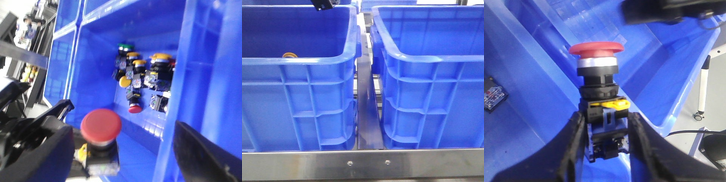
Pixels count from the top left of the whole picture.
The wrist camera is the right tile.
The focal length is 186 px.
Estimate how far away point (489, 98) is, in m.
0.280
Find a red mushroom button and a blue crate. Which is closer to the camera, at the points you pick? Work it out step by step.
Red mushroom button: at (596, 47), depth ~ 11.0 cm
Blue crate: at (529, 76), depth ~ 22.3 cm
Compare the depths: 11.0 < 22.3
Closer to the camera: red mushroom button
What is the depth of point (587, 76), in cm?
11.6
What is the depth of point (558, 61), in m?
0.247
